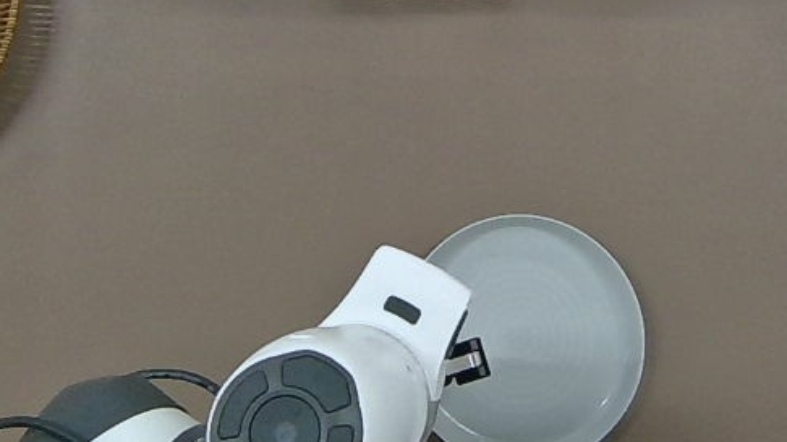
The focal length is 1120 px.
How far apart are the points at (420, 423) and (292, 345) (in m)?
0.121
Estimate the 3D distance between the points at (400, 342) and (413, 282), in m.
0.037
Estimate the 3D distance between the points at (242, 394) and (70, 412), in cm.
10.8
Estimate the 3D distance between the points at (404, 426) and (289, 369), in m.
0.078
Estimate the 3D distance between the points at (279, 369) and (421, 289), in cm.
15.5
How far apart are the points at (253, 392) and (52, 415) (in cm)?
12.3
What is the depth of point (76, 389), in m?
0.574
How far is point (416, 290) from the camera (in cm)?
65.0
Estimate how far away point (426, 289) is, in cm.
65.1
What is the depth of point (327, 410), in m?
0.500
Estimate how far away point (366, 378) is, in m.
0.524
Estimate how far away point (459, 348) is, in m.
0.765
